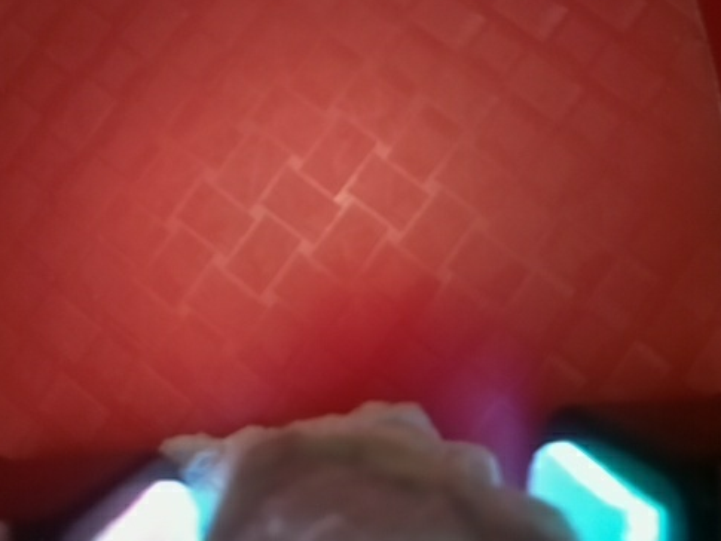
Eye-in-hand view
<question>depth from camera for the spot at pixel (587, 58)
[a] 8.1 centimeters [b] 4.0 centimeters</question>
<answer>[a] 8.1 centimeters</answer>
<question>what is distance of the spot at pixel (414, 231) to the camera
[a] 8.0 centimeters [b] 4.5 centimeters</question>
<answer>[a] 8.0 centimeters</answer>
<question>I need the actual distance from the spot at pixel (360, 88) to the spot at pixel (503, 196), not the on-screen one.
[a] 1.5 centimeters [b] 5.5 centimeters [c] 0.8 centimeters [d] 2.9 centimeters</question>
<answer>[d] 2.9 centimeters</answer>
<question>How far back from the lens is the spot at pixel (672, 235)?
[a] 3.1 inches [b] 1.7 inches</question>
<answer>[a] 3.1 inches</answer>
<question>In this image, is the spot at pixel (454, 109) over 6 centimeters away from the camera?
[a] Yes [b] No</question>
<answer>[a] Yes</answer>
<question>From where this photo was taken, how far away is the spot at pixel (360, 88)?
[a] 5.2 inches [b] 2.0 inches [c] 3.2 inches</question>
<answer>[c] 3.2 inches</answer>
